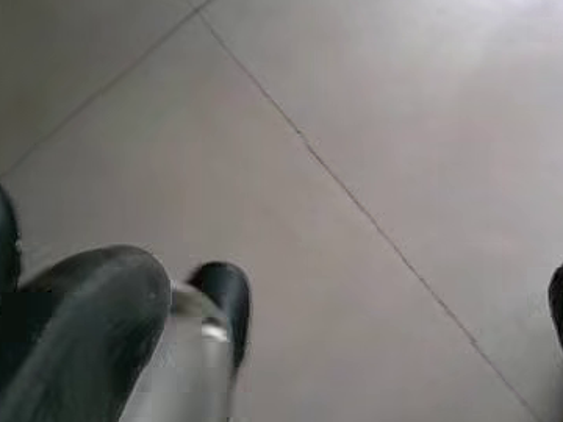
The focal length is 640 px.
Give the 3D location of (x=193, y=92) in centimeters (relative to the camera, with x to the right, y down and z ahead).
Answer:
(-9.4, -12.7, 68.2)

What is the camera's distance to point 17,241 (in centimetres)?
68.2

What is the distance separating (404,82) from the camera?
0.682 metres

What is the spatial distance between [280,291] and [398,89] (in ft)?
0.831

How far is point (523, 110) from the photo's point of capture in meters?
0.684

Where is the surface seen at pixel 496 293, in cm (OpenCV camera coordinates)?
(23.9, 9.1, 69.3)

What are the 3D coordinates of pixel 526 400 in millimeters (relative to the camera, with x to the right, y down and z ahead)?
(274, 213, 698)

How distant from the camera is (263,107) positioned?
0.683 metres

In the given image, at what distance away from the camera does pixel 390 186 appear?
68.7 centimetres

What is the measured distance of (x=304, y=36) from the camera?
0.680 m

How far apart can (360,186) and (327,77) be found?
12.3 centimetres

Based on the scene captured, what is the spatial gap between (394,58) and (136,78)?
0.278m

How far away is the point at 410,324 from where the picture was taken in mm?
693

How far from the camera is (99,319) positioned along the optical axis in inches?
3.09

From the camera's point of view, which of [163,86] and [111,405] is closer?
[111,405]

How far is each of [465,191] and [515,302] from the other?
13.6 cm

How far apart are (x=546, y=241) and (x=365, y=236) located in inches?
7.99

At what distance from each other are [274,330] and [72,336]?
62.9cm

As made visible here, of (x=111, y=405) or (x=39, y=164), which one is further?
(x=39, y=164)

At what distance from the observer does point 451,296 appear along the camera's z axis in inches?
27.27
